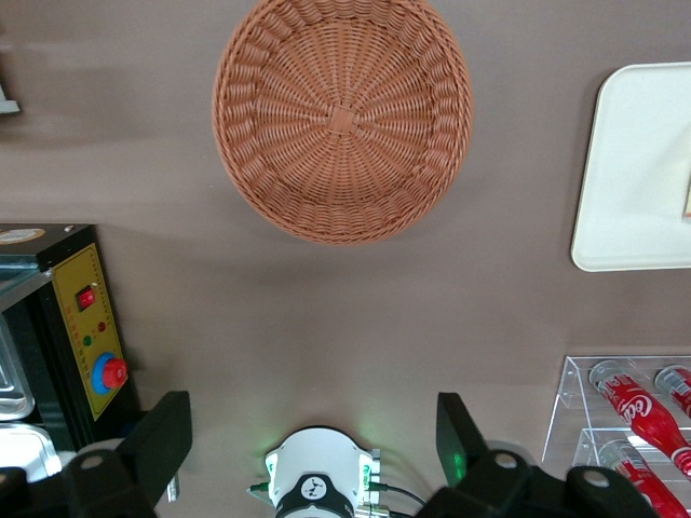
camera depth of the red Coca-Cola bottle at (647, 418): 21.7 inches
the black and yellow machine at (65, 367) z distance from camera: 20.5 inches
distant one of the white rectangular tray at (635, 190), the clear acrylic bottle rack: the clear acrylic bottle rack
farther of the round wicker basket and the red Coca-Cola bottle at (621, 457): the red Coca-Cola bottle
